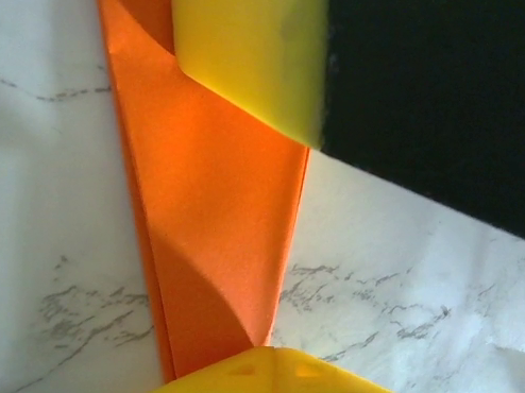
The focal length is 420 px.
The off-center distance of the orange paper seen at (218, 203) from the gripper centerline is 11 millimeters to the left.
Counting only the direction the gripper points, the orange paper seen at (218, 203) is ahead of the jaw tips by 5 millimeters.
